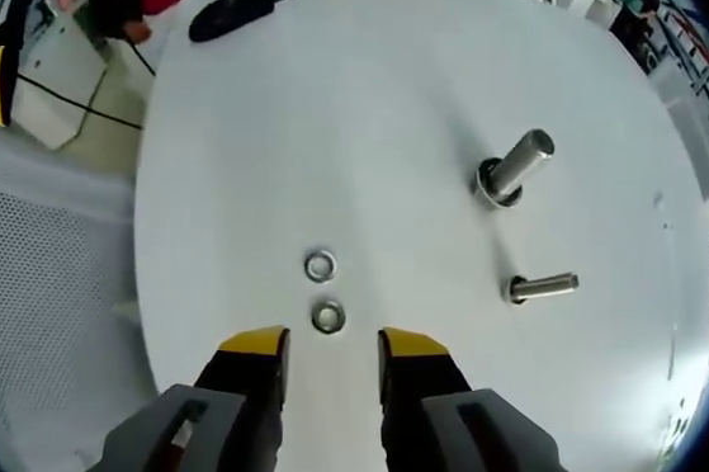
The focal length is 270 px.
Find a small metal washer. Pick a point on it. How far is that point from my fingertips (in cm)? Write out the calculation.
Where the fingertips would meet: at (328, 336), depth ≈ 12.5 cm
Small metal washer: at (318, 264), depth ≈ 15.4 cm
Forward = object depth - fingertip depth = 15.4 - 12.5 = 2.9 cm
Right of the fingertips ≈ -0.5 cm
Down from the fingertips ≈ -3.2 cm
Total distance = √(forward² + right² + down²) = √(2.9² + (-0.5)² + (-3.2)²) = 4.3 cm
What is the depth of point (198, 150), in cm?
19.1
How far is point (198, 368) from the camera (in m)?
0.138
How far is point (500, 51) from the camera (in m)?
0.210
